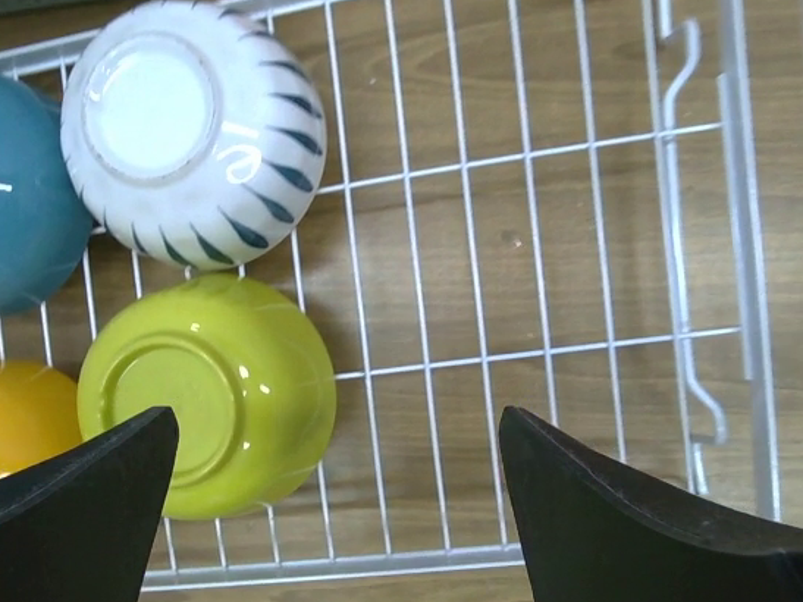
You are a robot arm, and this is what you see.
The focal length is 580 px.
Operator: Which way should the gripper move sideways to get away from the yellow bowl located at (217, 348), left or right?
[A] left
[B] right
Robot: [B] right
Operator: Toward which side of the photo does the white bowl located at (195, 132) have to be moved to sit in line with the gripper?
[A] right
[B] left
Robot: [A] right
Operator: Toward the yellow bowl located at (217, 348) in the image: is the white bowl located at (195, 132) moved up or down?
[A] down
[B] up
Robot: [A] down
